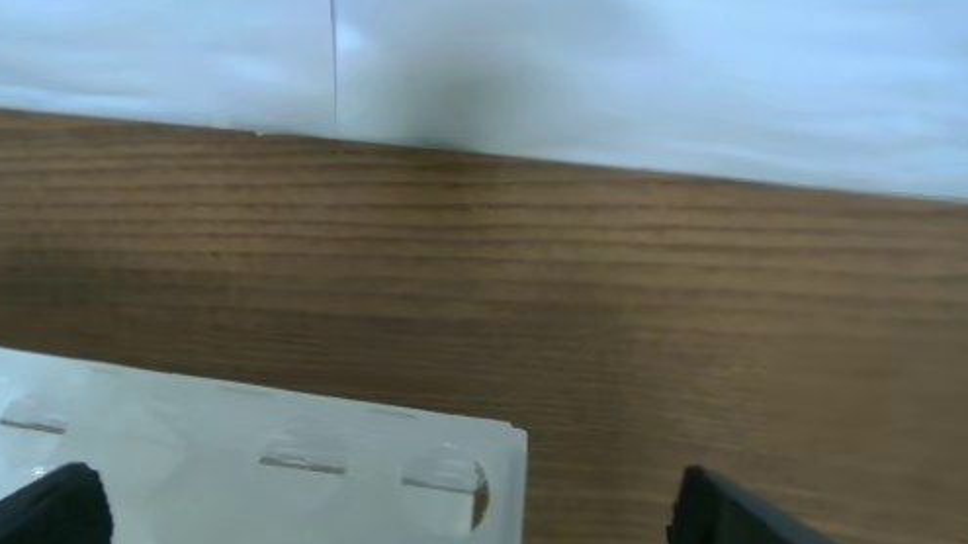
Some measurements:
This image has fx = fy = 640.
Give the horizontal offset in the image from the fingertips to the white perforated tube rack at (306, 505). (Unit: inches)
Left 0.8 inches.
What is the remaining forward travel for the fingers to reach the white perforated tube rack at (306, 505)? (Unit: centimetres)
Around 2.1 centimetres.
